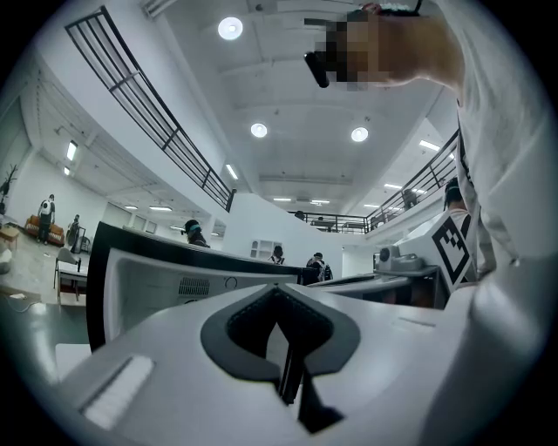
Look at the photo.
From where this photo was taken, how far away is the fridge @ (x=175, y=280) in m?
0.28
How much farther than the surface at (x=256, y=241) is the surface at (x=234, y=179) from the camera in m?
2.24
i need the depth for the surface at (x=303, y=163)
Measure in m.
5.83
